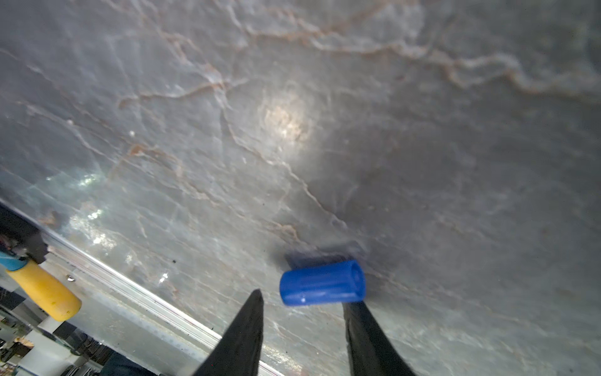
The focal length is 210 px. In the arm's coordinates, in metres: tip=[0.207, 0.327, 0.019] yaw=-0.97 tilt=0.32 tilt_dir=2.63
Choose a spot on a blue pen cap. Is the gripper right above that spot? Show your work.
Blue pen cap: at (335, 282)
Going straight down, the gripper lands at: (302, 301)
Error right in the image ≈ 0.014 m
Error up in the image ≈ 0.020 m
Image right, in the arm's axes = (cos(yaw), sin(yaw)) = (cos(-0.97), sin(-0.97)) = (0.565, -0.825)
Image up, in the arm's axes = (-sin(yaw), cos(yaw)) = (0.825, 0.565)
Move = error right × image right + error up × image up = 0.014 × (0.565, -0.825) + 0.020 × (0.825, 0.565) = (0.024, 0.000) m
Target = tip + move = (0.207, 0.327) + (0.024, 0.000) = (0.231, 0.327) m
Distance to move = √(0.024² + 0.000²) = 0.024 m
Lined up (within 0.02 m)? 0.024 ≥ 0.02, so no
